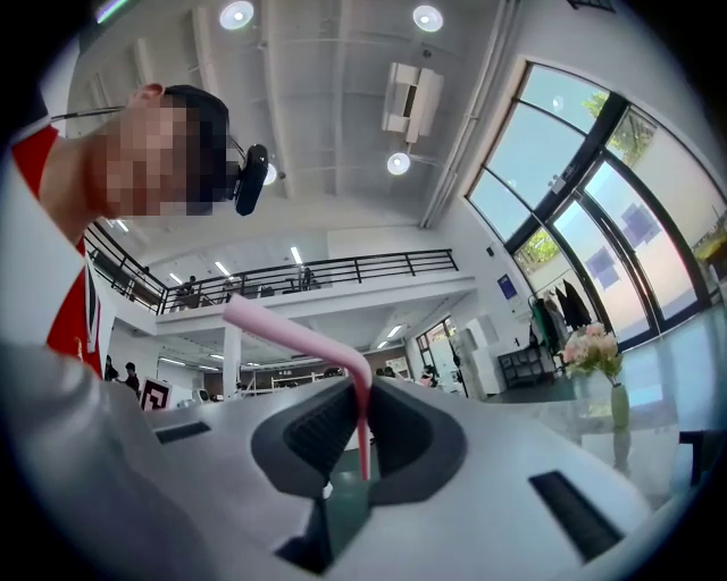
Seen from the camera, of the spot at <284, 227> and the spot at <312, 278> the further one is the spot at <284, 227>.
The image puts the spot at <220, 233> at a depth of 4.23 m.
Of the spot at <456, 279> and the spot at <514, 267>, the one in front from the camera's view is the spot at <514, 267>.
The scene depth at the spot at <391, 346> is 7.47 m.
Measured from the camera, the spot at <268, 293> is 3.88 m away.
